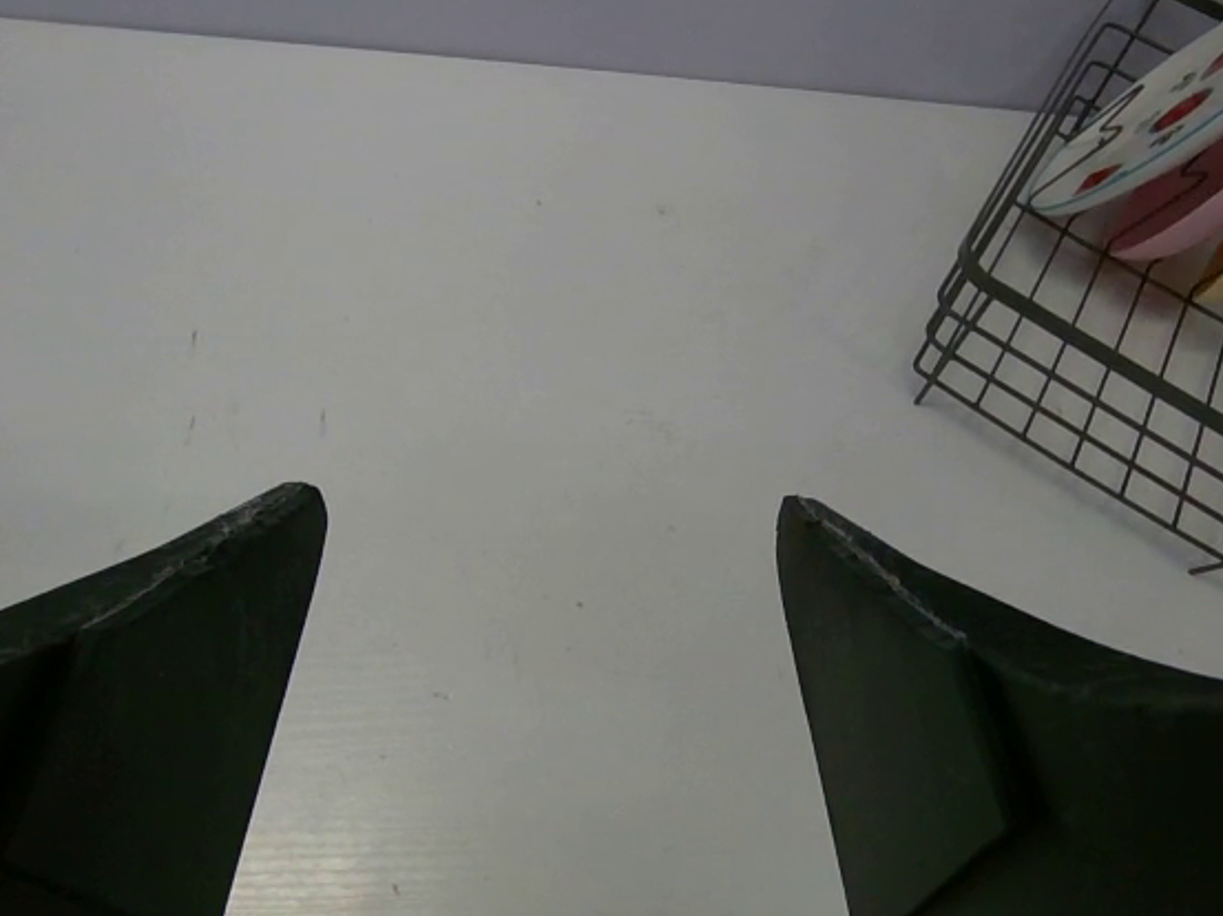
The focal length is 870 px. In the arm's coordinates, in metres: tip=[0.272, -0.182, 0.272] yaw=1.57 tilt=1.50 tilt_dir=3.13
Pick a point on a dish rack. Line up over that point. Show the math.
Dish rack: at (1166, 390)
Spot straight below the gripper: (443, 809)
Offset right in the picture ~ 0.315 m
Offset up in the picture ~ 0.176 m
Picture right, in the arm's axes = (cos(yaw), sin(yaw)) = (cos(1.57), sin(1.57)) = (0.001, 1.000)
Picture up, in the arm's axes = (-sin(yaw), cos(yaw)) = (-1.000, 0.001)
Move = offset right * picture right + offset up * picture up = 0.315 * (0.001, 1.000) + 0.176 * (-1.000, 0.001) = (-0.176, 0.315) m
New position = tip + move = (0.272, -0.182) + (-0.176, 0.315) = (0.096, 0.133) m
Length of the move = sqrt((-0.176)**2 + 0.315**2) = 0.361 m
Lined up before moving (within 0.02 m)? 0.361 >= 0.02, so no
